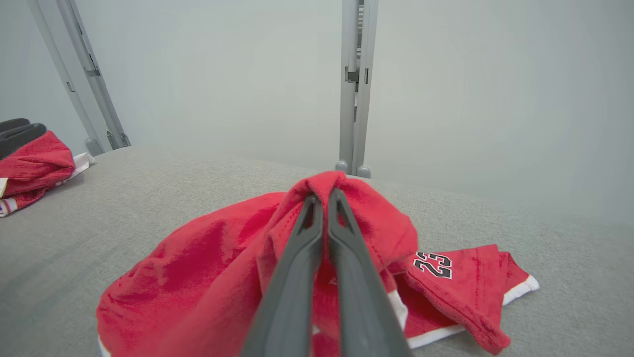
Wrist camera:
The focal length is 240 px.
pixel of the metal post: x=350, y=85
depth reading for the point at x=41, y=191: 0.372 metres
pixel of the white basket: No white basket visible
